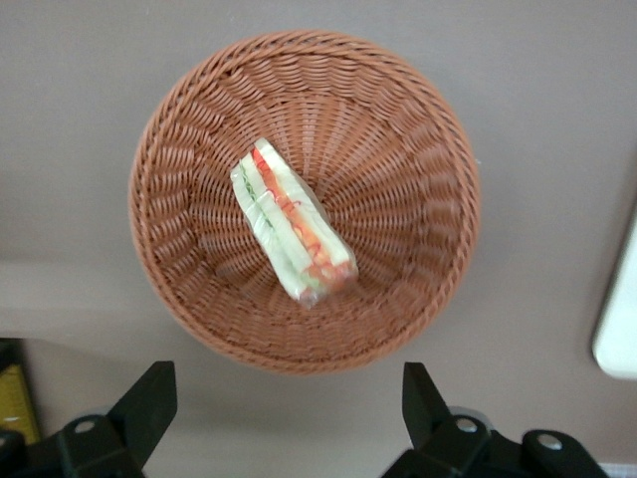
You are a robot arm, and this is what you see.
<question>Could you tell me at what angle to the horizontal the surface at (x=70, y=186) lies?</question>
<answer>0°</answer>
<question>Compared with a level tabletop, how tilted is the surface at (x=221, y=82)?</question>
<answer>61°</answer>
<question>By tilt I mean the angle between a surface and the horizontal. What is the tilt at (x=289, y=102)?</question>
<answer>1°</answer>
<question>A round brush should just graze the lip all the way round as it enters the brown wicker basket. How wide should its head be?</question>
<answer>27 centimeters</answer>
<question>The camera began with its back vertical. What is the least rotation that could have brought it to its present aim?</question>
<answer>73°</answer>
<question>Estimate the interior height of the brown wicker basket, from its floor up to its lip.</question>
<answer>4 centimeters</answer>
